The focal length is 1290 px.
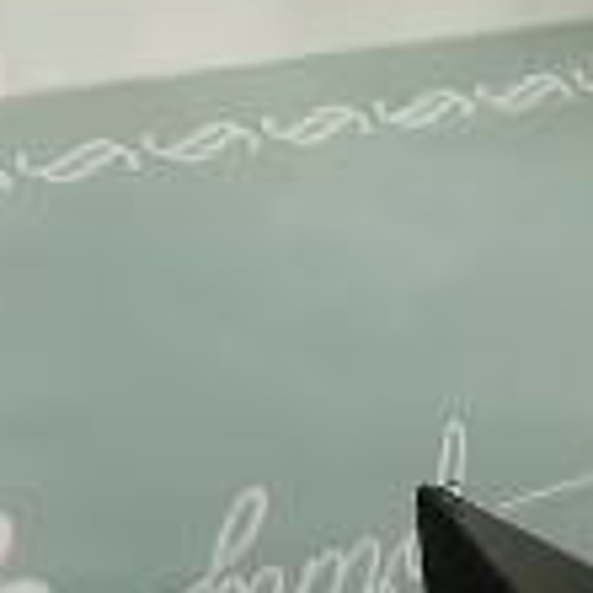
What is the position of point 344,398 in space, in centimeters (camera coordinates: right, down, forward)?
(1.3, 2.8, 35.6)

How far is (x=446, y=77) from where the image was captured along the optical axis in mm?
379

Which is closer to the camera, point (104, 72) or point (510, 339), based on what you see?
point (104, 72)

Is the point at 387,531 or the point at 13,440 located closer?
the point at 13,440

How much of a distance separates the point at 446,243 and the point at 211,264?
0.242ft

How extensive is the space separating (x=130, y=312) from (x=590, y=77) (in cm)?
16.6

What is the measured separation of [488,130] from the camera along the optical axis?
0.38m

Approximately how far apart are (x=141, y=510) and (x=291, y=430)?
4.7cm

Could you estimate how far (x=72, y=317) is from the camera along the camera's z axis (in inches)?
12.71

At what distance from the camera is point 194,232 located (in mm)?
340

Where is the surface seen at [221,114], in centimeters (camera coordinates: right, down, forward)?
(-2.0, -4.9, 34.6)

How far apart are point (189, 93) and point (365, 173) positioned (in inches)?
2.21

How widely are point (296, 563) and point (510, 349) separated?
0.09 metres

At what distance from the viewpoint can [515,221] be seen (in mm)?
386

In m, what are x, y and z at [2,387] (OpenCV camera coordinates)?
(-0.073, 0.023, 0.313)

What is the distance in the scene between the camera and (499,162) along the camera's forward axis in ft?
1.26

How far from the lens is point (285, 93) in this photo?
0.35m

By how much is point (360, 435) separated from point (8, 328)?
0.10 m

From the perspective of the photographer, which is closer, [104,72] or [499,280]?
[104,72]

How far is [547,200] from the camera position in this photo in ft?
1.29

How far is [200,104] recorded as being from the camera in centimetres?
34.3
